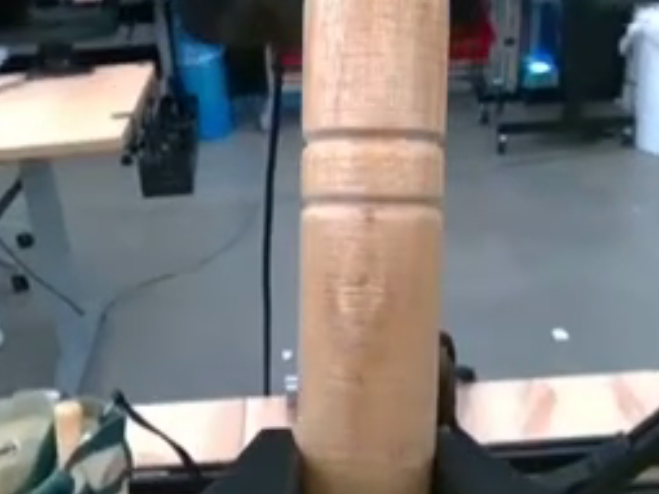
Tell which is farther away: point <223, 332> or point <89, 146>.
point <223, 332>
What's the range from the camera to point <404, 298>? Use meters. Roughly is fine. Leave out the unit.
0.1
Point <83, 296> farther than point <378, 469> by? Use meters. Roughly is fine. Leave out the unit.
2.7
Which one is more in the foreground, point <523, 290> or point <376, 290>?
point <376, 290>
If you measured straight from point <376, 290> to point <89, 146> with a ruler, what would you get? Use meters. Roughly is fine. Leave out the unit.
1.8
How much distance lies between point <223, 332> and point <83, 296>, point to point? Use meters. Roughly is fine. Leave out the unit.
0.5
